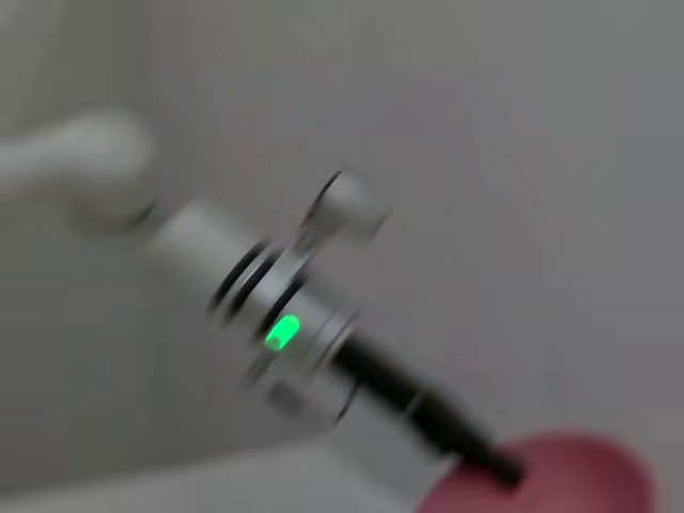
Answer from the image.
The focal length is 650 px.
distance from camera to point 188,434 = 102.9 centimeters.
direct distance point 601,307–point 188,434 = 71.2 centimeters.
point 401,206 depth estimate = 70.3 centimeters.
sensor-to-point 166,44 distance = 91.9 centimeters.
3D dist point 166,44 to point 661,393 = 76.4 centimeters.
